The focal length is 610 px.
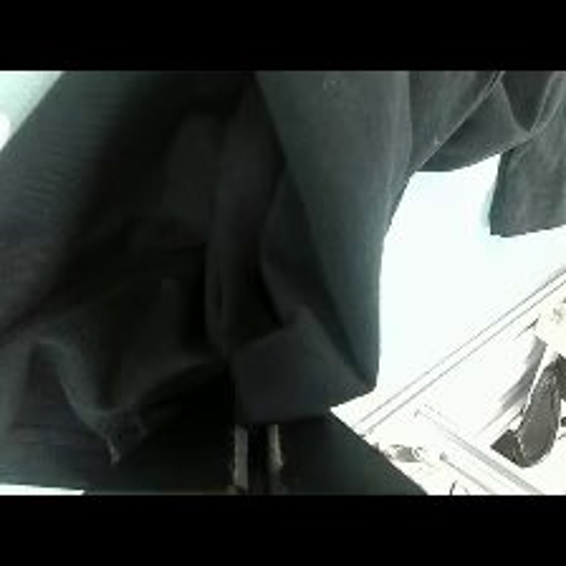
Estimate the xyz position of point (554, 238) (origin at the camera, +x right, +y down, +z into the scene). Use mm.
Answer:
(214, -40, 446)

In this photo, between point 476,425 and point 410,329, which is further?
point 476,425

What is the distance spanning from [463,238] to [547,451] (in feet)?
1.017

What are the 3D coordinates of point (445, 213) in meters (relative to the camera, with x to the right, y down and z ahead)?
(0.094, -0.041, 0.314)

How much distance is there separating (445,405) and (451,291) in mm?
116

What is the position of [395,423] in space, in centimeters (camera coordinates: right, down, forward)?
(8.6, 8.5, 39.5)

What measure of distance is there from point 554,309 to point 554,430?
13.7 centimetres

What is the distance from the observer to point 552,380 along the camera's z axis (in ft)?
1.788

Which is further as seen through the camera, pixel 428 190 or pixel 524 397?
pixel 524 397

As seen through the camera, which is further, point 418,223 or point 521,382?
point 521,382

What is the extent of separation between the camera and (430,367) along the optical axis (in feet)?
1.302

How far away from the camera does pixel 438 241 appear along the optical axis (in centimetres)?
32.2

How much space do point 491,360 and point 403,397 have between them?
118 millimetres

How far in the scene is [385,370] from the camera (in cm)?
35.2

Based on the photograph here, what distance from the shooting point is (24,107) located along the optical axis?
140 mm

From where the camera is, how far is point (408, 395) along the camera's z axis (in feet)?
1.277

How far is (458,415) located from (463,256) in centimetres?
17.2

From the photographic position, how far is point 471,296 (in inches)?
15.31

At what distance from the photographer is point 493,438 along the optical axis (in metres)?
0.560

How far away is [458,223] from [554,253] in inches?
6.93

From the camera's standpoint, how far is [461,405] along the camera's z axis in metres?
0.466
